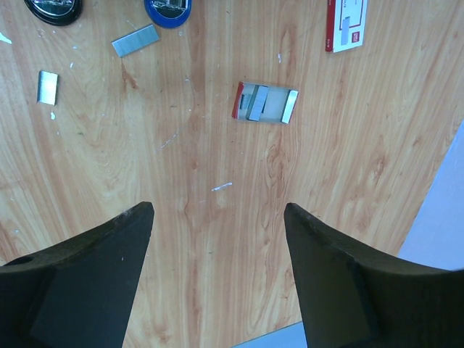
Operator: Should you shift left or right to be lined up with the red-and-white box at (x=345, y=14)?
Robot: Right
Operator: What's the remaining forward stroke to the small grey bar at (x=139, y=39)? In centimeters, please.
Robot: 14.8 cm
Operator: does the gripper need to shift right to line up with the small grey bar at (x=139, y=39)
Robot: No
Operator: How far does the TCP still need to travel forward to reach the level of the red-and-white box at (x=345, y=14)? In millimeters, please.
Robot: 217 mm
